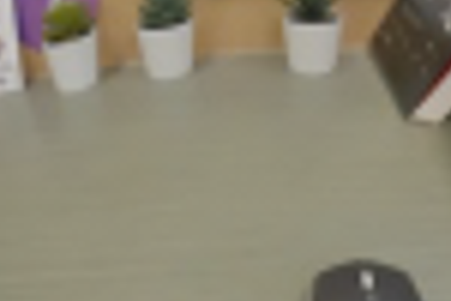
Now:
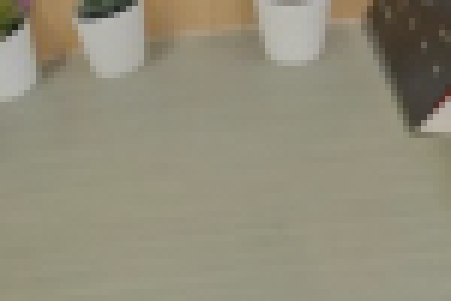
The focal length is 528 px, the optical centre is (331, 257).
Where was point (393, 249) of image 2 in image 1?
[392, 189]
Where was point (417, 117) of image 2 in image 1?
[409, 108]
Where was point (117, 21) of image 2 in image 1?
[172, 33]
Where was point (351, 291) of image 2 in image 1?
[360, 212]
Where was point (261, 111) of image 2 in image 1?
[288, 104]
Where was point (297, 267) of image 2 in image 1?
[319, 197]
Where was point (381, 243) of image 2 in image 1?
[383, 185]
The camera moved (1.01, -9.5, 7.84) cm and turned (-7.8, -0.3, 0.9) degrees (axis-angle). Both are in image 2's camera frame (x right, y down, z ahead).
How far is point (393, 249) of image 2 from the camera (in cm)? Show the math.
In image 1: (392, 189)
Lens distortion: small
With the camera's turn undone = (392, 189) rotated by (7.8, 0.3, -0.9) degrees = (395, 113)
Disparity in y = 113 - 249 = -136 px
Pixels from centre = 113 - 257 = -144 px
Depth = (focal length × move down - pixels from centre × move ahead) / disparity = (528 × (-9.5) - (-144) × 7.84) / (-136) = (-5016 - (-1128.96)) / (-136) = -3887.04 / (-136) = 28.6 cm
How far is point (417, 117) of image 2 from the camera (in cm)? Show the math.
In image 1: (409, 108)
Lens distortion: too large to triangulate
Depth ≈ 34.1 cm
